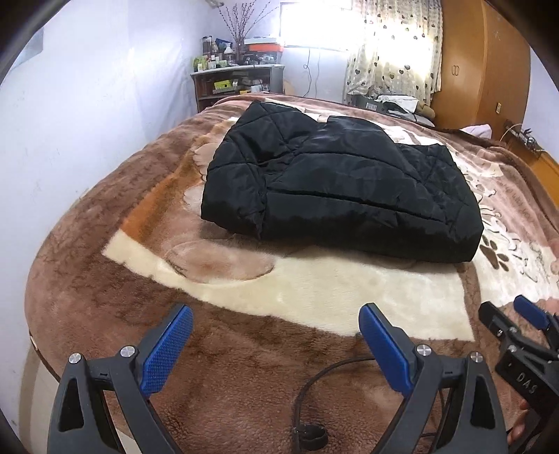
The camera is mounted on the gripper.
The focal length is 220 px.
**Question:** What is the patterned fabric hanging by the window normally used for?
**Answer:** Covering the window

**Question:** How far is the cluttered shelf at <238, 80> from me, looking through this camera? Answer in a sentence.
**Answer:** It's 150.4 cm away.

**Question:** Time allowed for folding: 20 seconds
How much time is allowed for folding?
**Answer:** 20 seconds

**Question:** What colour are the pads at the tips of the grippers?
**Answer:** The gripper pads are blue.

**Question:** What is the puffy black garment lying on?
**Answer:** The bed

